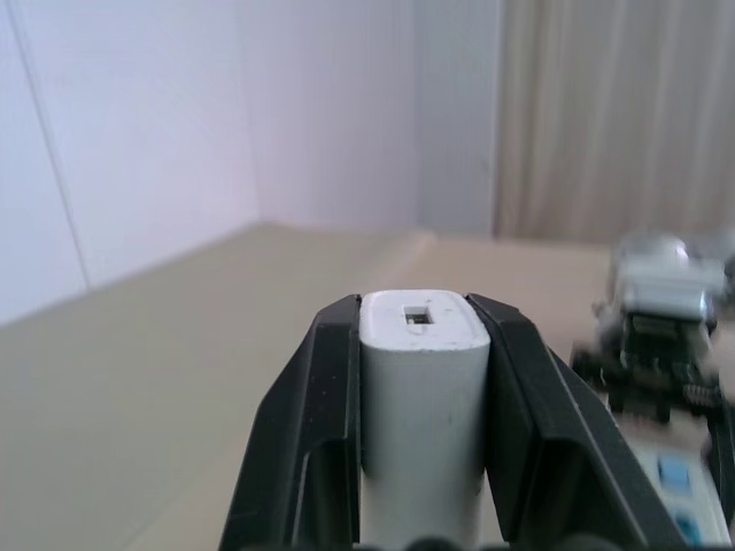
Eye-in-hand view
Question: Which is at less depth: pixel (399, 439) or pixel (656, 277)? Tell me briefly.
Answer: Pixel (399, 439), I think.

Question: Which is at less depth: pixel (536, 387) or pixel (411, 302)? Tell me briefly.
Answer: Pixel (536, 387), I think.

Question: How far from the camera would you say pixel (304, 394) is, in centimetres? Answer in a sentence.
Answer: It's 6.3 cm away.

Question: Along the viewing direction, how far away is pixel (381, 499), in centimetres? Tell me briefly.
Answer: Estimated at 7.9 cm.

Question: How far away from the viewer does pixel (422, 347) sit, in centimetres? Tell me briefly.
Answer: Roughly 7.1 cm.

